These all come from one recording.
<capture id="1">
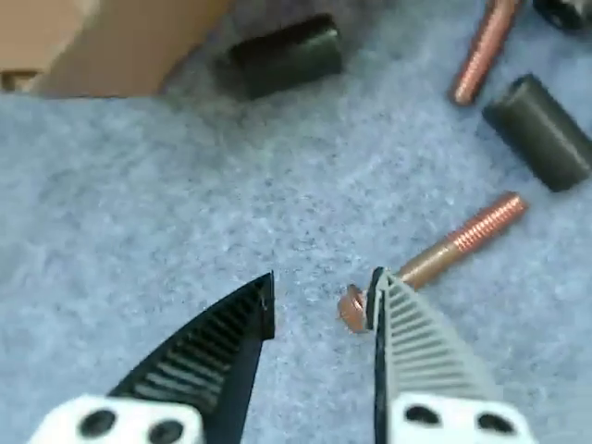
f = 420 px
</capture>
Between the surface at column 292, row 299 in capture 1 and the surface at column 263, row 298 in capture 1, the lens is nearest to the surface at column 263, row 298 in capture 1.
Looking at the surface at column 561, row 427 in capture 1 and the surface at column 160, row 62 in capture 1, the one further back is the surface at column 561, row 427 in capture 1.
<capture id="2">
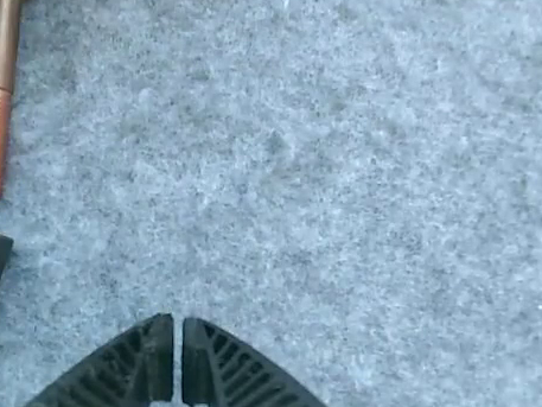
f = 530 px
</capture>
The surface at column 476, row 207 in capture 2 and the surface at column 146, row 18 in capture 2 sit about 108 mm from each other.
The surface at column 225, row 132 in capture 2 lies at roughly 153 mm from the camera.
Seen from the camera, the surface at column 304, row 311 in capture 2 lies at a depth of 145 mm.
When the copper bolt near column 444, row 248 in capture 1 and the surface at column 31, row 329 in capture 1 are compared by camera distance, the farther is the surface at column 31, row 329 in capture 1.
